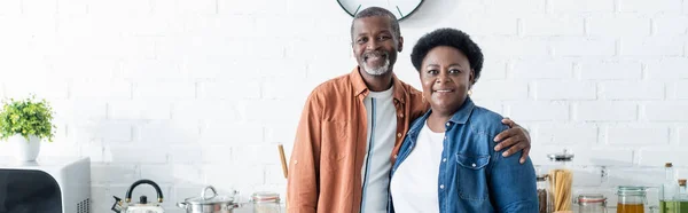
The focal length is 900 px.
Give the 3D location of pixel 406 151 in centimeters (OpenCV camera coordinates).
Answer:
(16, 11, 229)

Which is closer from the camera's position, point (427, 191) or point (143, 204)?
point (427, 191)

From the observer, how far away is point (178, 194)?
123 inches

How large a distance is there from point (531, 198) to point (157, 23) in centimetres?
153

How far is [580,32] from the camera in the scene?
9.95ft

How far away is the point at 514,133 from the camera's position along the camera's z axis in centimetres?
212

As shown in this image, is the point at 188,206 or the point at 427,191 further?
the point at 188,206

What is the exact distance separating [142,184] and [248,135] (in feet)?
1.34

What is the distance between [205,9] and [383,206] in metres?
1.06

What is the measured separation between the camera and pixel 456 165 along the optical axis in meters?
2.13

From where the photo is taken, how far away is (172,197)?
312cm

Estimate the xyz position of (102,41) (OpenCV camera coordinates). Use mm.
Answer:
(-823, -221, 3084)

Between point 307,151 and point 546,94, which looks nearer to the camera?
point 307,151

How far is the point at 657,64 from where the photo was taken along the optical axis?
3039 millimetres

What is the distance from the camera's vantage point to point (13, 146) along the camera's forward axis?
3.02 metres

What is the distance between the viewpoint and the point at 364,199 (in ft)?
7.86

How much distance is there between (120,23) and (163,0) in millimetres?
165

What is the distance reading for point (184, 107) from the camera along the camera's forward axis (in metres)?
3.09

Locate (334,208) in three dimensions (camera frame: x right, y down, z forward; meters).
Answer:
(-0.03, 0.27, 2.42)

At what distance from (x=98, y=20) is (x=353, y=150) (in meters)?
1.17

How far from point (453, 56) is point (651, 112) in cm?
116
